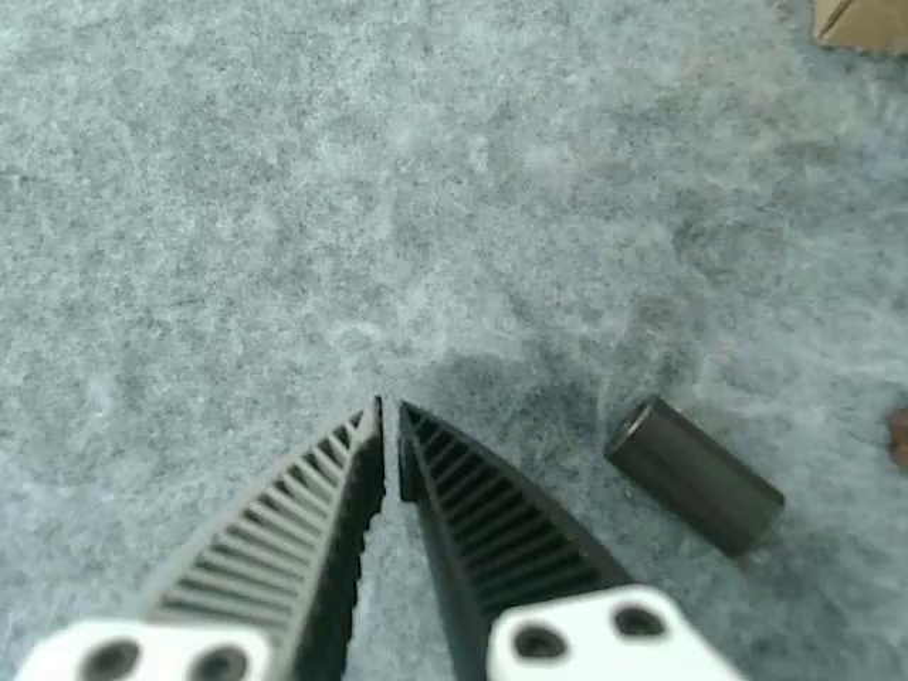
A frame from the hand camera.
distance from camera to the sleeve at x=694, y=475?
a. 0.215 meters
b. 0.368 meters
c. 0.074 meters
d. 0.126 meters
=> d
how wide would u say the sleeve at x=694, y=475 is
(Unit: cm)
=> 1.6 centimeters
